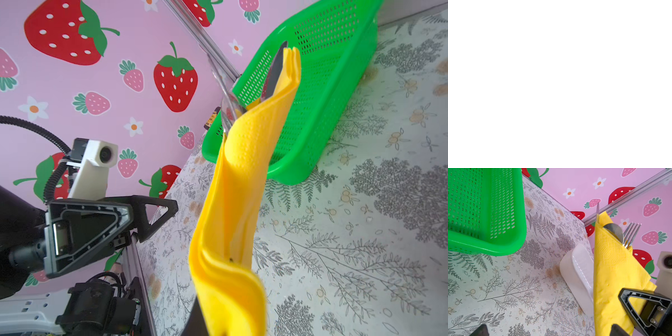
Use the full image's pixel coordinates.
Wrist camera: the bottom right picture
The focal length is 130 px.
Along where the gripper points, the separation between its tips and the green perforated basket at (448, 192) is 23 cm.
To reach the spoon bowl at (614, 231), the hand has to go right.
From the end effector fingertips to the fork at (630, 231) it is 18 cm.
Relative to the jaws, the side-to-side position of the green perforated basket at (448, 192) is 20 cm to the left.
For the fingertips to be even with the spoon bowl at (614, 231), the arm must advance 13 cm.
